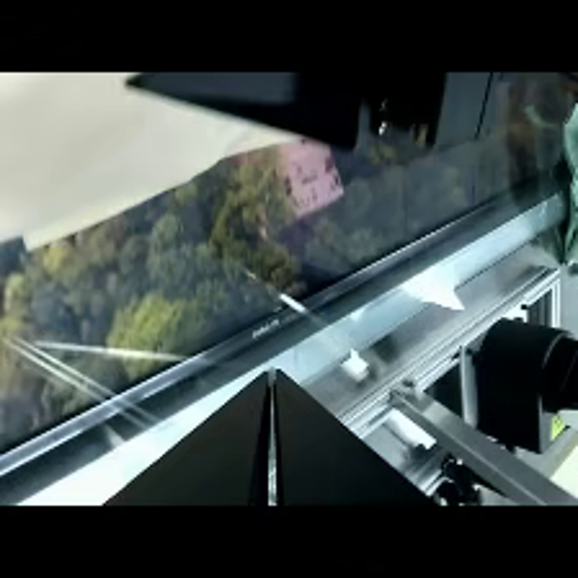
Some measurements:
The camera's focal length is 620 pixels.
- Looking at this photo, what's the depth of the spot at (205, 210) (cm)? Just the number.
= 43.6
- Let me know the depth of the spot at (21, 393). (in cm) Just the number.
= 37.3
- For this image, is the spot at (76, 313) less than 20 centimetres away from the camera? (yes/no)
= No
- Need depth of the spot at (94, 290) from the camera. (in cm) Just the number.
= 39.0
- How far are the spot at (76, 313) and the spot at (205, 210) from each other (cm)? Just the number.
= 11.5
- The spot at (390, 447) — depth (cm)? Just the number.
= 63.2
